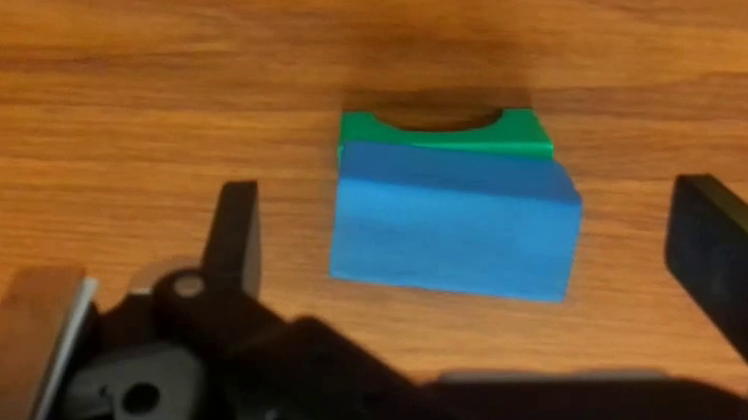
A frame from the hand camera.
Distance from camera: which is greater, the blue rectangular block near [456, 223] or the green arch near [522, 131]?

The green arch.

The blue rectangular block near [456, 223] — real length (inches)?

2.4 inches.

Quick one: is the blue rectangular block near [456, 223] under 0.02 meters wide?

No.

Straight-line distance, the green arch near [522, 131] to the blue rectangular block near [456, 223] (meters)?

0.047 meters.

